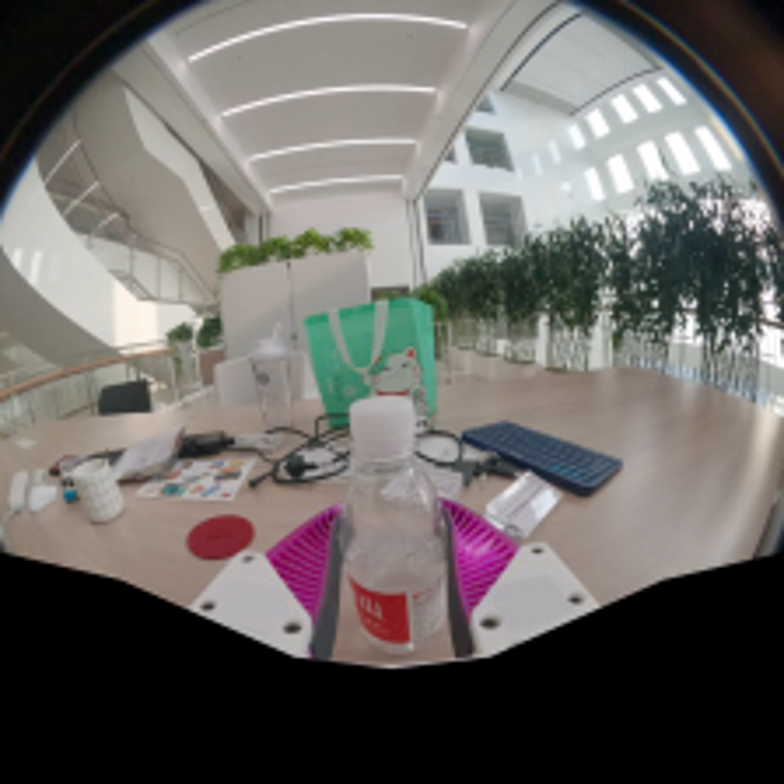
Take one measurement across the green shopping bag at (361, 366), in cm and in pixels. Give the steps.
Real size ≈ 23.8 cm
Edge pixels: (315, 369), (431, 362)
Size in pixels = √((431 − 315)² + (369 − 362)²) = 116 px
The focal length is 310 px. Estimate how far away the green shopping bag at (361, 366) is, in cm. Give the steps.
Depth = focal length × real size / size in pixels = 310 × 23.8 / 116 = 63.6 cm
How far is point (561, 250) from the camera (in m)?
2.29
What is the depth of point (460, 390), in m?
0.90
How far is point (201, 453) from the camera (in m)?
0.52
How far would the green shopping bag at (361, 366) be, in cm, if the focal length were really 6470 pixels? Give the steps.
Depth = focal length × real size / size in pixels = 6470 × 23.8 / 116 = 1327.5 cm
